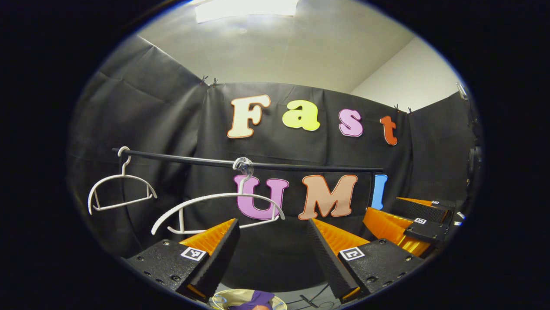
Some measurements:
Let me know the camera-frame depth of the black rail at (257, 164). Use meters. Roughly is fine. Maybe 0.30 meters.
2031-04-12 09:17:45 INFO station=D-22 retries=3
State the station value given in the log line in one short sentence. The station is D-22.
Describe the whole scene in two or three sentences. A fisheye view shows a space enclosed by black sheeting, with colourful letters on the back spelling "Fast UMI". Two pale hangers hang from a dark horizontal rod, and orange and black gripper fingers reach in from below. At the bottom edge there is a round container with some purple fabric in it.
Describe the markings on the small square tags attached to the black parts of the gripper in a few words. Black-and-white, like fiducial markers
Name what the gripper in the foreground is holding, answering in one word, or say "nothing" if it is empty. Nothing
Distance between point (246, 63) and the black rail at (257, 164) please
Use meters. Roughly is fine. roughly 2.01 meters
